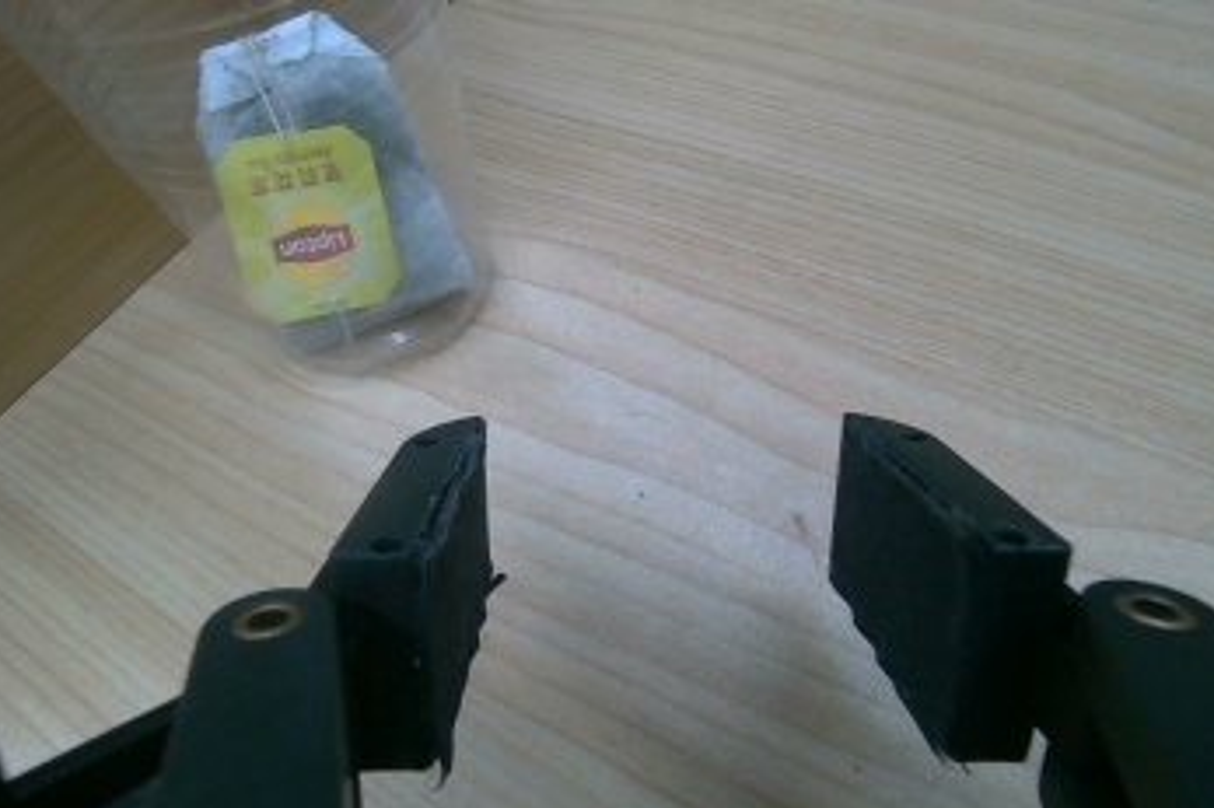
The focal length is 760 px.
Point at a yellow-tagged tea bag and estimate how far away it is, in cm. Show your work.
Pixel: (295, 180)
Edges: (286, 136), (330, 312)
Apparent size = √((330 − 286)² + (312 − 136)²) = 181 px
Real size ≈ 3.2 cm
Depth = focal length × real size / apparent size = 760 × 3.2 / 181 = 13.4 cm
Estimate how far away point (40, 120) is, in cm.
13.9
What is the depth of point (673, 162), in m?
0.177
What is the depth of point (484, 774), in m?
0.111
